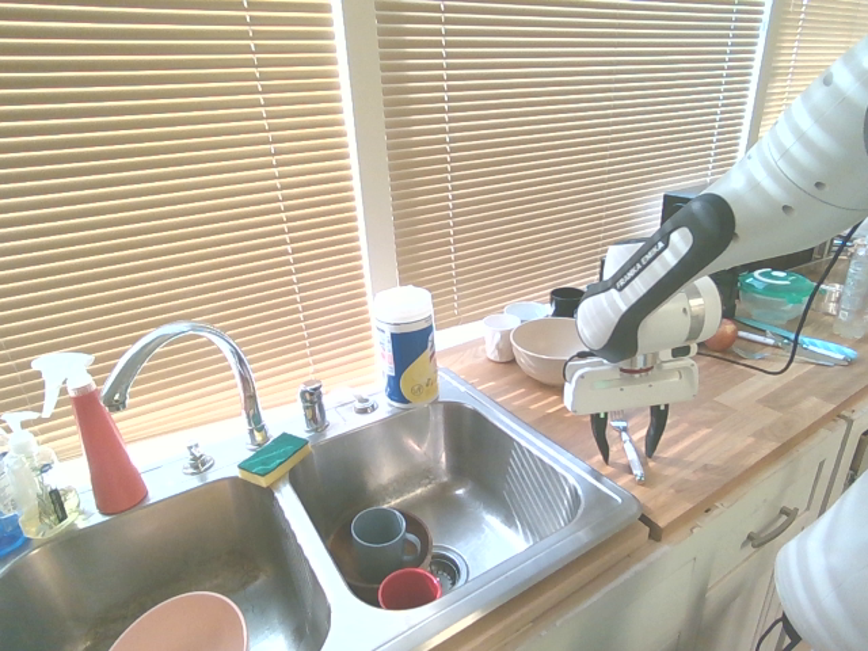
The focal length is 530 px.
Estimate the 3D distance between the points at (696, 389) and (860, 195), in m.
0.43
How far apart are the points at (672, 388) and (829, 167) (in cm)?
44.3
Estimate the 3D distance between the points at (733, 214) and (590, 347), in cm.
22.7
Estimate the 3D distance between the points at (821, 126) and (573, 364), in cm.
44.1
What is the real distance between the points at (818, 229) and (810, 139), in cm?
8.2
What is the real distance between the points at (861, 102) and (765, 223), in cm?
11.0
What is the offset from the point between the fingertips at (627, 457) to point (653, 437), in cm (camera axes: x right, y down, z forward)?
3.5, -3.5, -1.4
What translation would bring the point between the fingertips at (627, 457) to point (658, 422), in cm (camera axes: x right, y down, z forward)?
3.8, -6.1, -2.9
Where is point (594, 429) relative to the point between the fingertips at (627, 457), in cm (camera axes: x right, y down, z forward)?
-6.0, -5.0, -2.7
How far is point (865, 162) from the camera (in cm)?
39.5
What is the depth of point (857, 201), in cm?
42.1
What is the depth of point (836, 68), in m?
0.40
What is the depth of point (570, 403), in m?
0.79
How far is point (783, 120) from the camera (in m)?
0.44
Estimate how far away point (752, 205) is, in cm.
46.6
